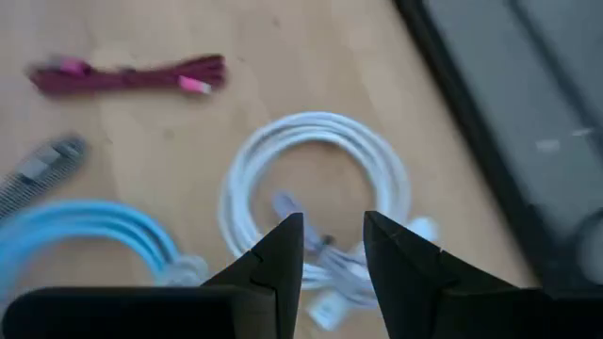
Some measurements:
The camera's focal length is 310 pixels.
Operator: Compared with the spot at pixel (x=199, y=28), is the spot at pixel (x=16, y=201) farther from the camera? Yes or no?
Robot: No.
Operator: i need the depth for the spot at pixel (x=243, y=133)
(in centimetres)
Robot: 26.8 cm.
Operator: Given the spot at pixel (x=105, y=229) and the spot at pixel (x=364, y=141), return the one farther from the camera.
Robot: The spot at pixel (x=364, y=141).
